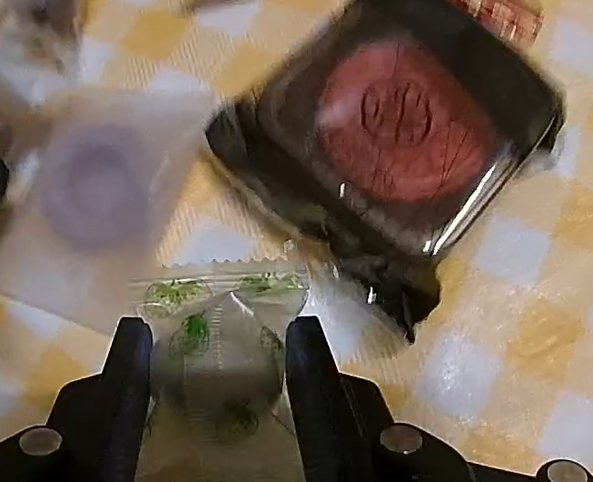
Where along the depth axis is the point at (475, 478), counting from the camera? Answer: 0.079 metres
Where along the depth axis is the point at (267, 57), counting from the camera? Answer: 0.174 metres
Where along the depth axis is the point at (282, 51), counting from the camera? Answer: 0.174 metres
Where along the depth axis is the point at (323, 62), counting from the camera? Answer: 0.145 metres
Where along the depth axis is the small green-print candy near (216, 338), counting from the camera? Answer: 0.120 metres
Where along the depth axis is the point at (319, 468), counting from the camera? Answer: 0.086 metres
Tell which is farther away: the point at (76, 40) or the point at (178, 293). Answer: the point at (76, 40)
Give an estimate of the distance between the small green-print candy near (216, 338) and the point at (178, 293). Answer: 0.014 metres
